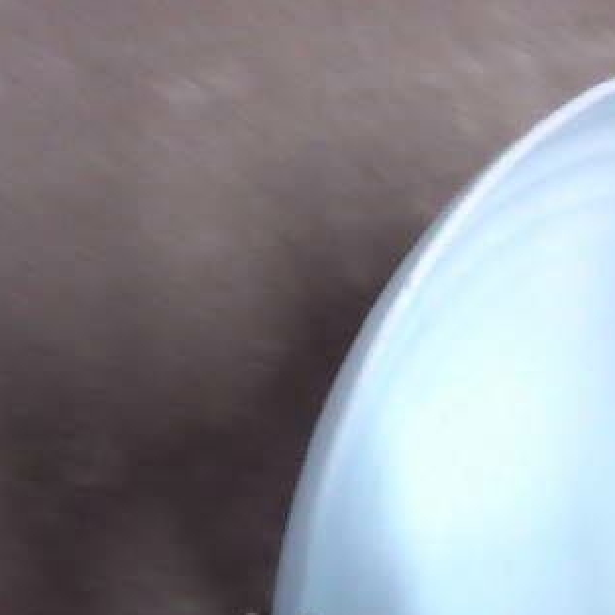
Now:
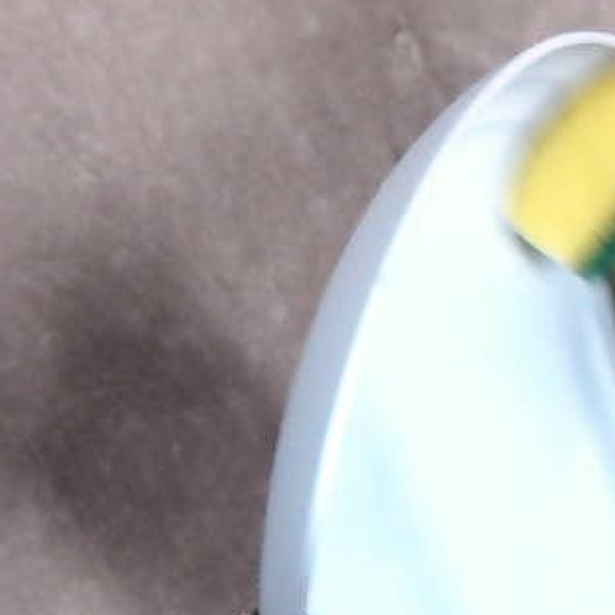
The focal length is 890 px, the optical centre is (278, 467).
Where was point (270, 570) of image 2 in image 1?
moved
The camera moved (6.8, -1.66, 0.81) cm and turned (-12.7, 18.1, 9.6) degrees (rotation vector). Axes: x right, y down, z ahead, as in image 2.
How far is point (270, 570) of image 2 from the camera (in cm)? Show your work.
In image 1: it moved, so can't triangulate
Depth ≈ 11.9 cm
